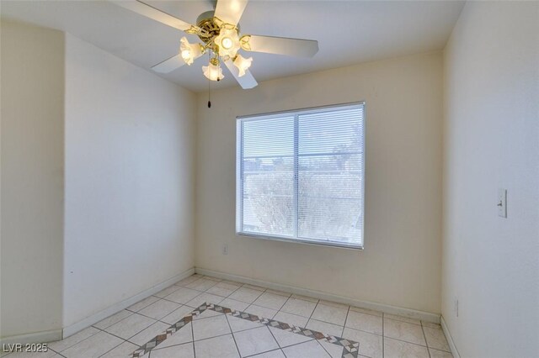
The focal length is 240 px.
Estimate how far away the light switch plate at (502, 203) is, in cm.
111.3
